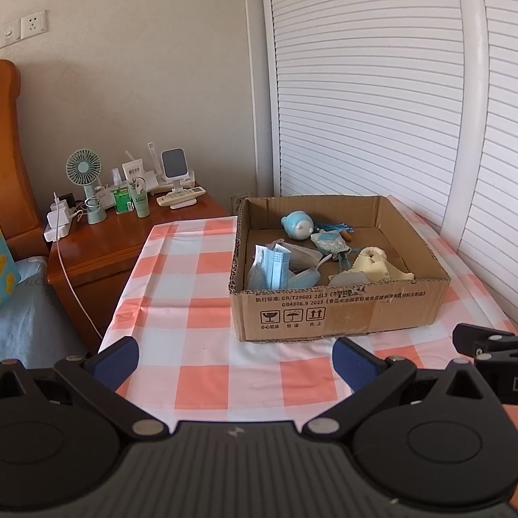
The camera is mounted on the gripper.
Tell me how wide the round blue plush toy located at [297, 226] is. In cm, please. 4.7
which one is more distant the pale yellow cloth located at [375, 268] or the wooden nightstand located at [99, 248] wooden nightstand
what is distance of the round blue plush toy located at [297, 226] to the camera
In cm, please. 45.8
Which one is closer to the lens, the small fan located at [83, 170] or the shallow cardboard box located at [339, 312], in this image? shallow cardboard box
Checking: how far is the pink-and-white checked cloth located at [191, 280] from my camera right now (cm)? 44.7
